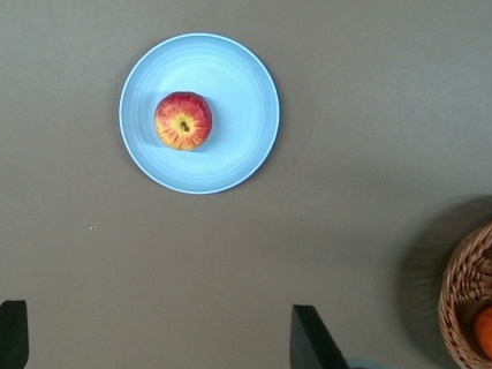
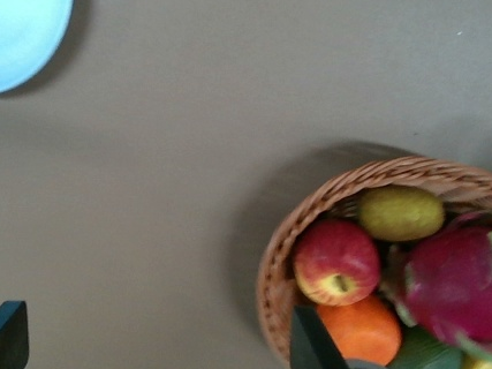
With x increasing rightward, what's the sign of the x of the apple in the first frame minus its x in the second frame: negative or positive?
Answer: negative
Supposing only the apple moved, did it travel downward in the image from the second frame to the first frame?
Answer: no
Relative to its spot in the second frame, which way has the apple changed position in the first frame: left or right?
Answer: left
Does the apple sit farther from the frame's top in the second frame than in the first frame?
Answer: yes
